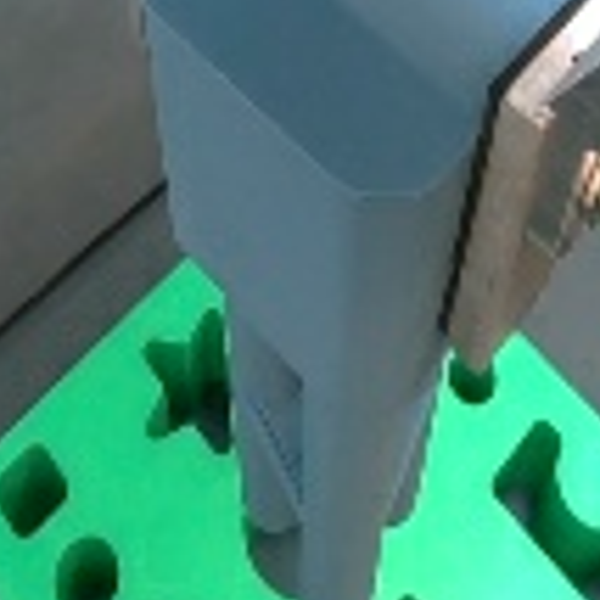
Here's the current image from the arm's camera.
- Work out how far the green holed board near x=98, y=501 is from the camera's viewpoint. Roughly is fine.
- That's 36 centimeters.
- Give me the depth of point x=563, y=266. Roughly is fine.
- Maybe 48 centimeters.
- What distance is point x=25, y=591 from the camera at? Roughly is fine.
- Depth: 34 centimeters.
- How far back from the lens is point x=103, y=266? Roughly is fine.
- Point x=103, y=266 sits about 47 centimeters away.
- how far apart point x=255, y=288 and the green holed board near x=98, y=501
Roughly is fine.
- 23 centimeters or so.
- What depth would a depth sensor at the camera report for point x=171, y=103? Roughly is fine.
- Approximately 15 centimeters.
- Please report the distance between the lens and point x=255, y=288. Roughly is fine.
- Depth: 16 centimeters.
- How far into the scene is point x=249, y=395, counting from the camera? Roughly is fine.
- Close to 21 centimeters.
